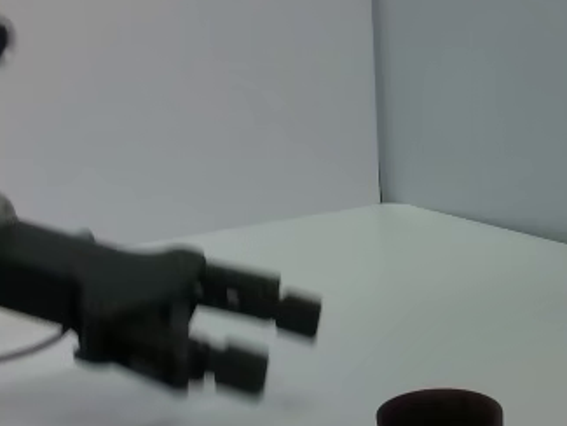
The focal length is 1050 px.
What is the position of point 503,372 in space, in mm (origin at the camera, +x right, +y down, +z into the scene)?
(113, 83, 538)

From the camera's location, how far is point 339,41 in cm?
94.5

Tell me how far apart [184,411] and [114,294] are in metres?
0.11

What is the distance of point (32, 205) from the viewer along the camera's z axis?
2.777 ft

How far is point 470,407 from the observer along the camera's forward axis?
0.43 meters

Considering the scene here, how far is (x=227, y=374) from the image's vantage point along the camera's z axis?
442 millimetres

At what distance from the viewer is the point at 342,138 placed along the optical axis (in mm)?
966

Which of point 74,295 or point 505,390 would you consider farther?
point 505,390

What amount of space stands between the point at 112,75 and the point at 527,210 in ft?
1.14

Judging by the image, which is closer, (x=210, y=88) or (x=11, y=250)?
(x=11, y=250)

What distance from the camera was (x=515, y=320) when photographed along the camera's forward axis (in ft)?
2.04

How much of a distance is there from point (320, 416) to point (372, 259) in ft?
1.00

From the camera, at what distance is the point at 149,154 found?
2.894 ft

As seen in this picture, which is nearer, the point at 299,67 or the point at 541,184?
the point at 541,184

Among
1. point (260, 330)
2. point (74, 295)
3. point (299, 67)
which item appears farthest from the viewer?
point (299, 67)

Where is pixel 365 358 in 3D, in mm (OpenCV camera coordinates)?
(45, 80, 574)

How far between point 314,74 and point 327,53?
0.86 inches

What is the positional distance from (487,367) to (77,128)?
1.416ft

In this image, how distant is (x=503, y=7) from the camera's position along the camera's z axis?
0.82 meters

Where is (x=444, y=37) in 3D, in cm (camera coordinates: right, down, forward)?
(13.5, -14.7, 88.6)

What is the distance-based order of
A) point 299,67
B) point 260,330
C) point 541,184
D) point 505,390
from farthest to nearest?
point 299,67 → point 541,184 → point 260,330 → point 505,390

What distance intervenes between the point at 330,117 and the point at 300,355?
1.328 ft

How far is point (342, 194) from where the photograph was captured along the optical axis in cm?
97.7
